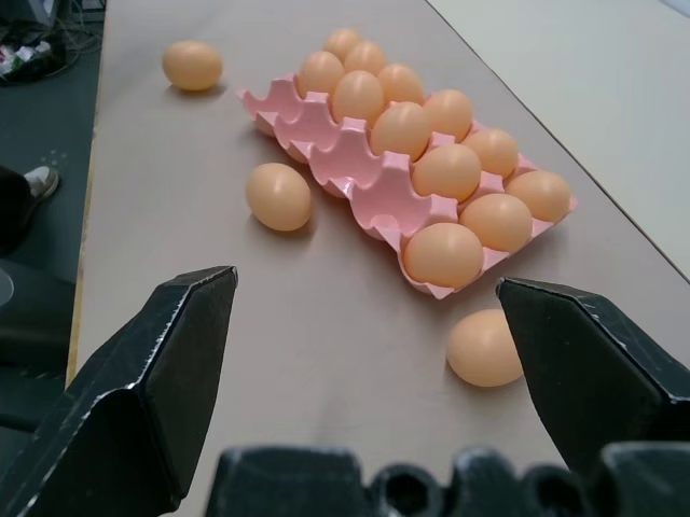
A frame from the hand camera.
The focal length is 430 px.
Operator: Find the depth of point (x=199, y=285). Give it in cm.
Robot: 7.7
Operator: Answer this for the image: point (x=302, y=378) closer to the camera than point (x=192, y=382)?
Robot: No
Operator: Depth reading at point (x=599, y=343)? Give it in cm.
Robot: 6.7
